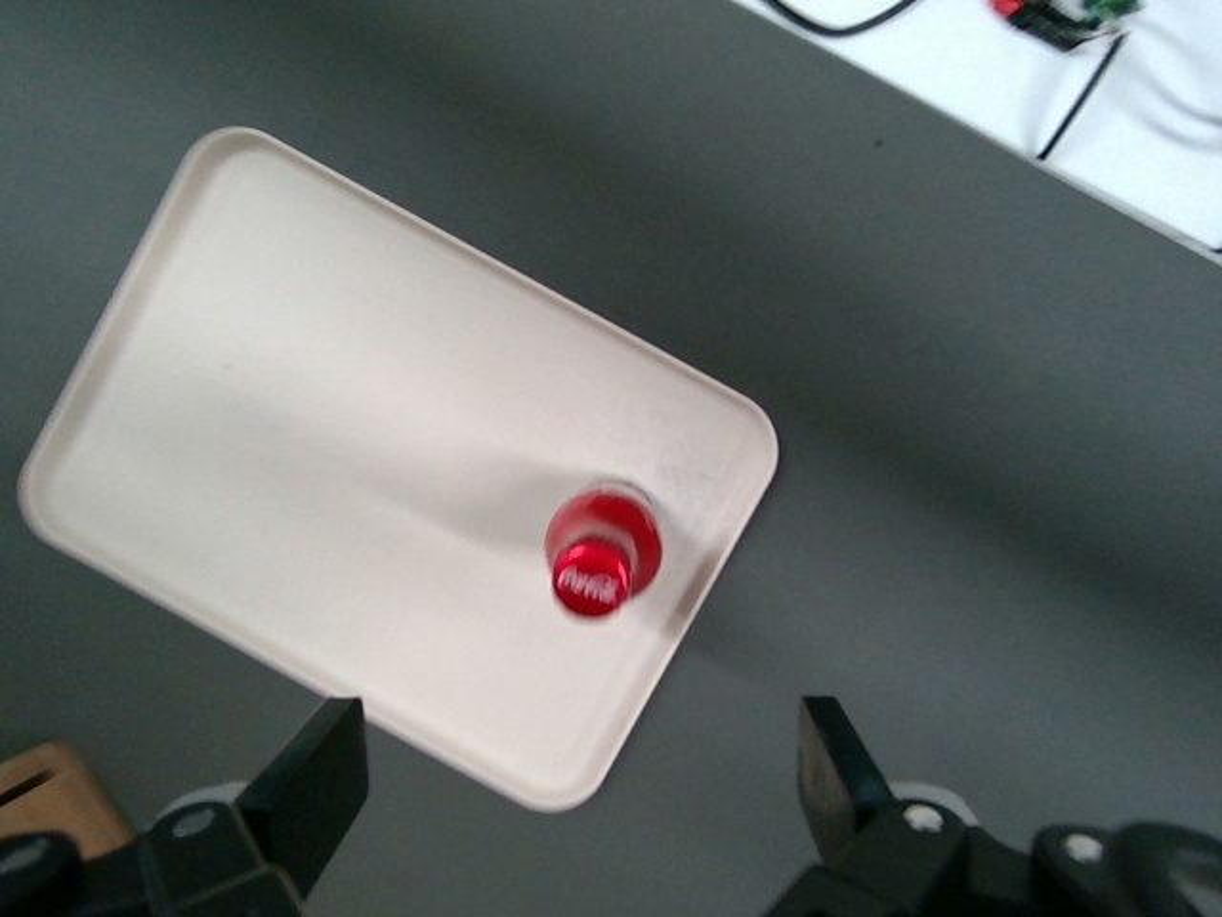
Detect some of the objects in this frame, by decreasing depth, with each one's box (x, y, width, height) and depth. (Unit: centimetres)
white rectangular tray: [21, 128, 756, 682]; 42.9 cm
brown wooden block: [0, 743, 134, 117]; 41.0 cm
red Coca-Cola bottle: [544, 481, 119, 136]; 31.6 cm

